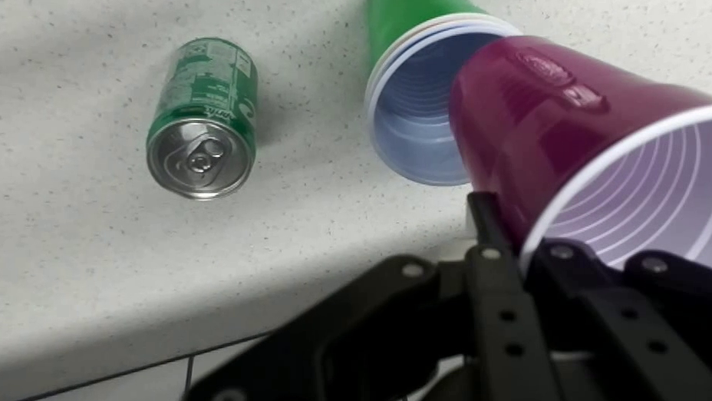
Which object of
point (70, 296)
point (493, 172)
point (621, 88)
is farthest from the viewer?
point (70, 296)

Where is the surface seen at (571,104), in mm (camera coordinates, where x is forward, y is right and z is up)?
(143, 57, 25)

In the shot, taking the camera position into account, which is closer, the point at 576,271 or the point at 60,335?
the point at 576,271

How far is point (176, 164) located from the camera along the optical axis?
311 millimetres

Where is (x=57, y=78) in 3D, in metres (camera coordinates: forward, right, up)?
(0.385, -0.197, 0.081)

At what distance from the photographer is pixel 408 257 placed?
0.125 m

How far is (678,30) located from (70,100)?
0.438 m

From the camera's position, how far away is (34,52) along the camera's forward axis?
37.1 centimetres

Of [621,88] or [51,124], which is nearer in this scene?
[621,88]

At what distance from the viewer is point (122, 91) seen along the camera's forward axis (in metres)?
0.395

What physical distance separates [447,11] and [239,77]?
141 millimetres

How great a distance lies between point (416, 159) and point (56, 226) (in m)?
0.323

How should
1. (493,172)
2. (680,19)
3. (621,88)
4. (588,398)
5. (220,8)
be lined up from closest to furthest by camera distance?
(588,398), (621,88), (493,172), (220,8), (680,19)

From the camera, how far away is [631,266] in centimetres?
11.9

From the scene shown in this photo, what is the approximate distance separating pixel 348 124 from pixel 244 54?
3.81 inches

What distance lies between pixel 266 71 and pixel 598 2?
238mm

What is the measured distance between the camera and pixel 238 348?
591 mm

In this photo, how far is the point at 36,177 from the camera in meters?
0.436

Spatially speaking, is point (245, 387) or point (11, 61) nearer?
point (245, 387)

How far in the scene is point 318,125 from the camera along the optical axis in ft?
1.404

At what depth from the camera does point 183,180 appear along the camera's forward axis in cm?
31.7

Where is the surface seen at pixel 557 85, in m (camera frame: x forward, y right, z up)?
(0.157, 0.058, 0.033)

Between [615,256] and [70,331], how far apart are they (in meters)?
0.521
